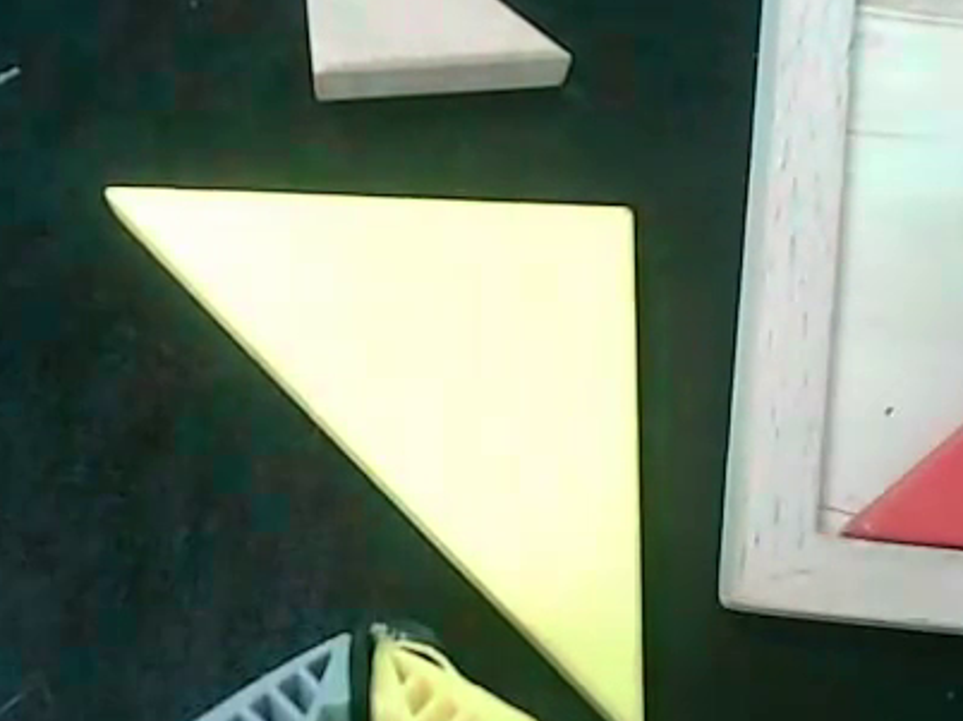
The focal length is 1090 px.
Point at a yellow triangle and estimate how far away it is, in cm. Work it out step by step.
Pixel: (468, 377)
Opposite edges: (365, 470), (630, 211)
Size in the image = √((630 - 365)² + (470 - 211)²) = 371 px
Real size ≈ 4.9 cm
Distance from the camera = focal length × real size / size in the image = 1090 × 4.9 / 371 = 14.4 cm
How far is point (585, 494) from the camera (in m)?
0.140
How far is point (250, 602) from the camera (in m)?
0.138
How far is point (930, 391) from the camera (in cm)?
14.2
